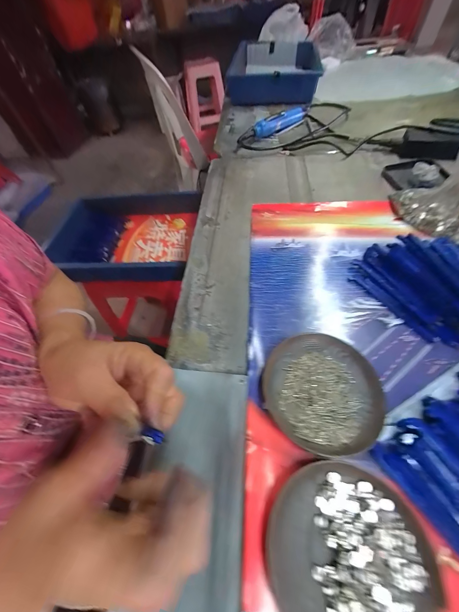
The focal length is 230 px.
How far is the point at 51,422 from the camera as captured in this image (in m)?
0.215

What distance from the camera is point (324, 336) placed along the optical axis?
0.870 ft

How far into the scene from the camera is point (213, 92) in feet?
6.662

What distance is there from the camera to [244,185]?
1.555ft

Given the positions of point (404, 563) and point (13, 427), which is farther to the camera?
point (13, 427)

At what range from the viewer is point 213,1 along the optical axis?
5.128ft

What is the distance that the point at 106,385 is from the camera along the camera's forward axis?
0.170 m

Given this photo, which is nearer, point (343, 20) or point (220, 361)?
point (220, 361)

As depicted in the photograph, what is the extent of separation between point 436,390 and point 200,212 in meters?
0.430

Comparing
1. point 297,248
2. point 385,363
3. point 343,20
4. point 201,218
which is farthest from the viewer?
point 343,20

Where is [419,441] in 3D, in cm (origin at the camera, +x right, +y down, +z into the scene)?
(16.8, 11.9, 20.3)

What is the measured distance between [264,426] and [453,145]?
2.177 feet

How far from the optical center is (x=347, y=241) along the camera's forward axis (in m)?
0.366

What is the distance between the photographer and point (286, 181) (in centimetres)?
48.0

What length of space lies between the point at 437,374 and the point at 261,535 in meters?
0.236

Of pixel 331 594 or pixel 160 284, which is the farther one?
pixel 160 284

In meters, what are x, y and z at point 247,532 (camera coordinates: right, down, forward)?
(0.015, 0.179, 0.182)

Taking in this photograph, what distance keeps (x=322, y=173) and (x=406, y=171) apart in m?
0.155

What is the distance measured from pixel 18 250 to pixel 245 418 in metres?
0.295

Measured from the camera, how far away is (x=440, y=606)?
0.154m

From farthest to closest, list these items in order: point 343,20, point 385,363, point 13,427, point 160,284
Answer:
point 343,20
point 160,284
point 385,363
point 13,427

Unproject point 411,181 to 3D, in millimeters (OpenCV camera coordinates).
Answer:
(349, -239, 441)

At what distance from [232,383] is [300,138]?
2.041 feet
